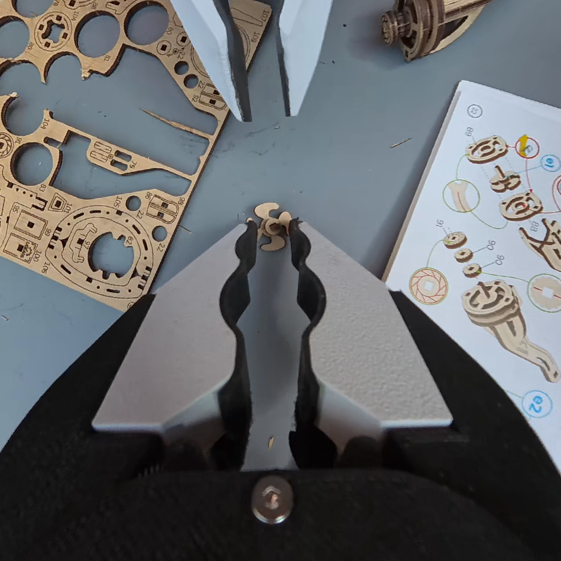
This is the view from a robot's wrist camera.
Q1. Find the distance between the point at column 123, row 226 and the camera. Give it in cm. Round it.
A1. Maybe 17 centimeters.

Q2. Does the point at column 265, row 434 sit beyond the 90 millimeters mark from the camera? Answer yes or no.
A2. yes

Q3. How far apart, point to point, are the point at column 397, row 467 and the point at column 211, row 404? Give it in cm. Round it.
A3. Straight line: 4 centimeters.

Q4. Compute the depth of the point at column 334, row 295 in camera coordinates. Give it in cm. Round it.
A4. That's 10 centimeters.

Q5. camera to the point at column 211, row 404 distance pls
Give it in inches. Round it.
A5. 3 inches from the camera.

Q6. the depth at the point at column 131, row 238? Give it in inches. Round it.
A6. Its depth is about 7 inches.

